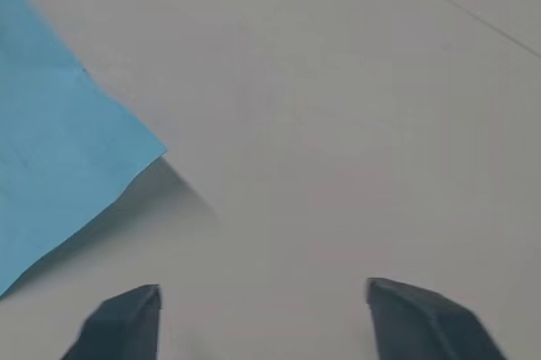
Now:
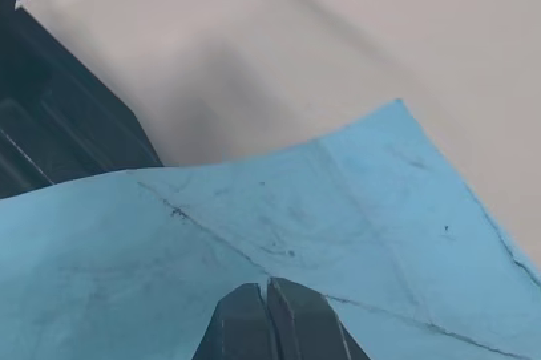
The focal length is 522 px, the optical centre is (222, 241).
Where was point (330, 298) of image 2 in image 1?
[18, 38]
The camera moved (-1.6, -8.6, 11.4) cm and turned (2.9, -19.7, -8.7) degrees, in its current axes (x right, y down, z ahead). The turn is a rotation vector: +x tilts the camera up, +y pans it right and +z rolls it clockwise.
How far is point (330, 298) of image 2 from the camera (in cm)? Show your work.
Match in image 1: (18, 38)
Lens distortion: small
Corrected for the turn = (18, 38) rotated by (-2.9, 19.7, 8.7) degrees = (236, 66)
Parallax in y = 66 − 298 = -232 px
Pixels from centre = 66 − 241 = -175 px
Depth = (focal length × move down − pixels from centre × move ahead) / parallax = (522 × (-8.6) − (-175) × 11.4) / (-232) = (-4489.2 − (-1995)) / (-232) = -2494.2 / (-232) = 10.8 cm
